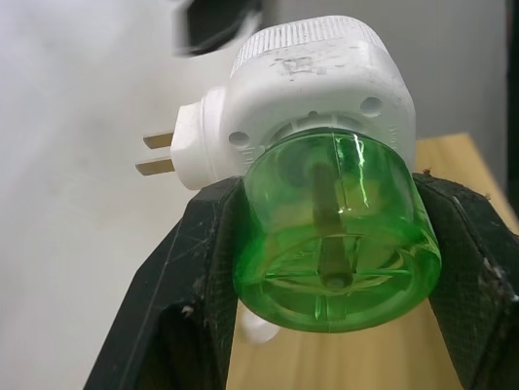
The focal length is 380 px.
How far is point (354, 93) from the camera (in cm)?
8.9
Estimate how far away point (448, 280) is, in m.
0.073
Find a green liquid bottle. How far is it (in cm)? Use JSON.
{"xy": [338, 255], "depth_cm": 7.0}
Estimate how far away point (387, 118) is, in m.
0.093
